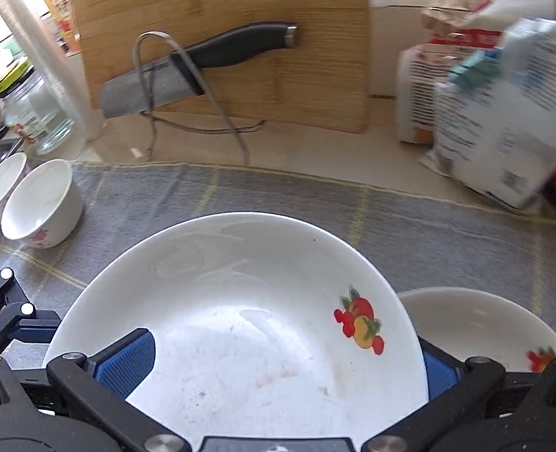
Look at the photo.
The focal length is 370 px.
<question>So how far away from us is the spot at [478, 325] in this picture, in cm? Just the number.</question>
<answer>19.4</answer>
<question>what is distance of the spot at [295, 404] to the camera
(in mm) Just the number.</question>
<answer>128</answer>
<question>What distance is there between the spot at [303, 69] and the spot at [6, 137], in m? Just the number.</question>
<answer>0.735</answer>
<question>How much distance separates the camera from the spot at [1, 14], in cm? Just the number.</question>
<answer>32.1</answer>
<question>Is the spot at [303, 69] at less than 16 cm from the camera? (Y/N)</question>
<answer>N</answer>
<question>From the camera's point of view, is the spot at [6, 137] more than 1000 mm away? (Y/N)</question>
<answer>N</answer>
